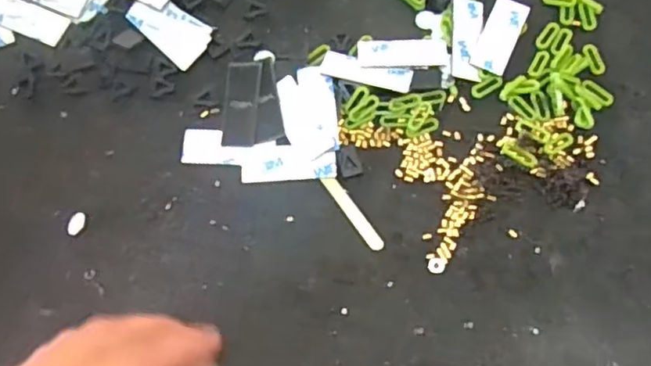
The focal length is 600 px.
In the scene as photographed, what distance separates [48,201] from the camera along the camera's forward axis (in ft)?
1.09

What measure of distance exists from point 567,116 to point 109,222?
0.26 meters

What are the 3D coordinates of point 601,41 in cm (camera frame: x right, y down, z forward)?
(16.3, -8.3, 34.0)

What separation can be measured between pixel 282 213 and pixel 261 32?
0.11 metres

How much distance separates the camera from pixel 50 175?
33.6 centimetres

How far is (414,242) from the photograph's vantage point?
1.035 feet

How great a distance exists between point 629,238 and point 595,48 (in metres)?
0.11

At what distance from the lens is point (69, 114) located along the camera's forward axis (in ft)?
1.13

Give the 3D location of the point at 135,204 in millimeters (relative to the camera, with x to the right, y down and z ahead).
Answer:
(-103, 11, 329)

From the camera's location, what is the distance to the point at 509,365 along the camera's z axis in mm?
295

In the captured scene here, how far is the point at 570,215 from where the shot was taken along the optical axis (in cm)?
31.5

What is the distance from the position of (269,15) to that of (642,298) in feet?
0.85

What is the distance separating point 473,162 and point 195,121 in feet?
0.52

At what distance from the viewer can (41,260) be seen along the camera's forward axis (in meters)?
0.32

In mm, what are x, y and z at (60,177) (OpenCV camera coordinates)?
(-146, -4, 336)

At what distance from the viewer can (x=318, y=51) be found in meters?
0.35

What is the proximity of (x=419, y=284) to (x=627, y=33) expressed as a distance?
195 mm

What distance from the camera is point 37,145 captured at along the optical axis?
34.0 cm
